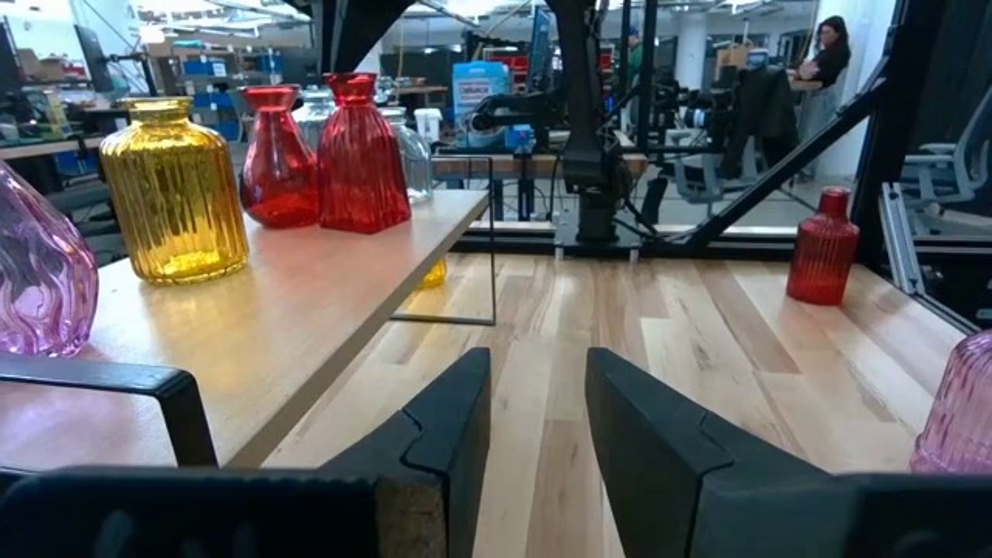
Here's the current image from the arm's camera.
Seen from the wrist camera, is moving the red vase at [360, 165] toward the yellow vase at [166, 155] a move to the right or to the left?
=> left
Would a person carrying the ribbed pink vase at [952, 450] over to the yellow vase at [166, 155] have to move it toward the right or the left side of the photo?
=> left
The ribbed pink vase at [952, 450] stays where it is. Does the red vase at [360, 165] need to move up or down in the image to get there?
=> down
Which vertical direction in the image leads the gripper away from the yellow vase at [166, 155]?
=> down
